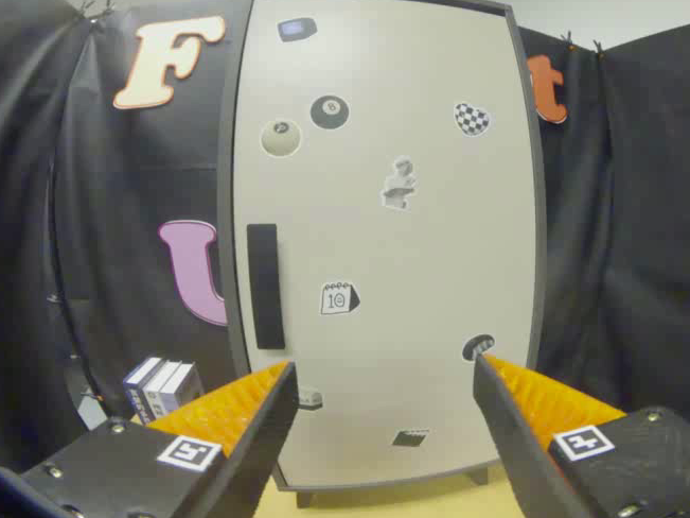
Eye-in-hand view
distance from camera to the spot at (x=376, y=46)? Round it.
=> 0.33 m
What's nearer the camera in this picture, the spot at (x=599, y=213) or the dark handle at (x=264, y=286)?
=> The dark handle at (x=264, y=286)
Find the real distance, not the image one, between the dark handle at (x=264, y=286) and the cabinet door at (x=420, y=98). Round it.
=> 0.29 m
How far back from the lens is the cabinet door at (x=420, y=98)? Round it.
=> 0.34 m
